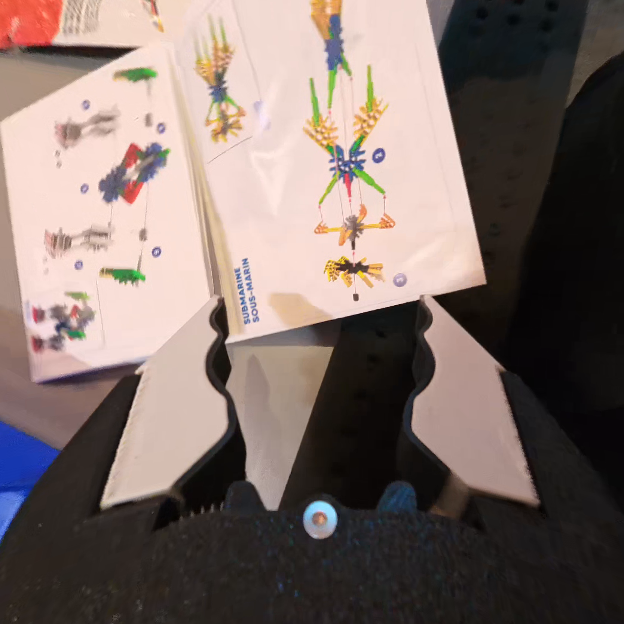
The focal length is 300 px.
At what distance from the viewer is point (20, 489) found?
140 mm

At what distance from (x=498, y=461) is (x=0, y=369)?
29.7cm

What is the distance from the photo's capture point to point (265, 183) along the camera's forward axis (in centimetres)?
17.4

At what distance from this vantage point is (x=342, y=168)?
0.499 ft

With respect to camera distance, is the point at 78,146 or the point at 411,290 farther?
the point at 78,146

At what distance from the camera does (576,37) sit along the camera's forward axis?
0.219 metres

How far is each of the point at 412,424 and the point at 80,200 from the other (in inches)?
10.42

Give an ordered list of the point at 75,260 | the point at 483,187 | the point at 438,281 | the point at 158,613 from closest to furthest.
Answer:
1. the point at 158,613
2. the point at 438,281
3. the point at 483,187
4. the point at 75,260

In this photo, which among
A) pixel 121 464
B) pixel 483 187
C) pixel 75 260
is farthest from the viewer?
pixel 75 260

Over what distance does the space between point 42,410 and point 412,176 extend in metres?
0.265

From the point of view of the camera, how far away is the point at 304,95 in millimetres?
157

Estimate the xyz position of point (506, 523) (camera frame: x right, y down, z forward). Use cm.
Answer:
(3.6, 3.8, 5.1)

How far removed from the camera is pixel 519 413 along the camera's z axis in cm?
7.1

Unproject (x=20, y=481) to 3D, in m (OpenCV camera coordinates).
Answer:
(-0.133, 0.079, 0.143)

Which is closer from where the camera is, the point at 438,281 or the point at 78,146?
the point at 438,281

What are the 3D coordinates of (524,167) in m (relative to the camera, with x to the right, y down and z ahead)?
(0.140, -0.094, 0.195)

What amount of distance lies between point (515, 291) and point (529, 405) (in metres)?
0.124

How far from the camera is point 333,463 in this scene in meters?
0.158

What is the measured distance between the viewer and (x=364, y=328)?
0.589 feet

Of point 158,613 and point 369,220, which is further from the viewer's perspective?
point 369,220

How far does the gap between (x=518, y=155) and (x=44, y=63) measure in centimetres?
40.3

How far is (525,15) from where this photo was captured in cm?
23.0
